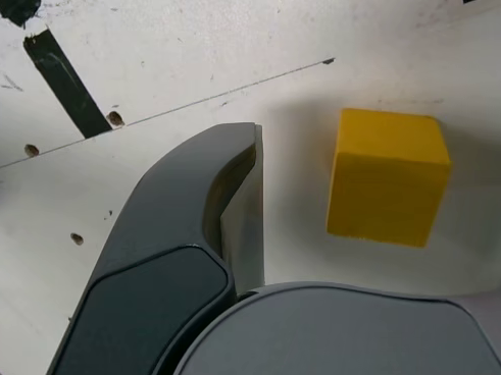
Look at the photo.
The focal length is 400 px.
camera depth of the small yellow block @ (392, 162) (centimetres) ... 13.5
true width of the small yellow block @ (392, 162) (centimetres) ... 3.8
